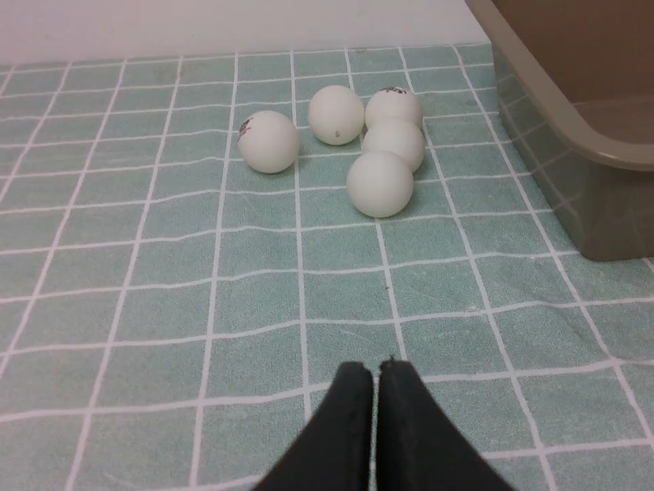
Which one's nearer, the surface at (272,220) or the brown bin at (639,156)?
The brown bin at (639,156)
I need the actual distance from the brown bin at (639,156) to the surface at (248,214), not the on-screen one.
Around 21.8 centimetres
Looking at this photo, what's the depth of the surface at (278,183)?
Around 40.0 centimetres
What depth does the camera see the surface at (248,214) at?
Around 37.6 centimetres
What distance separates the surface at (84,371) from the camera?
Around 29.1 centimetres
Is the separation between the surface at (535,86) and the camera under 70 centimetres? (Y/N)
Y
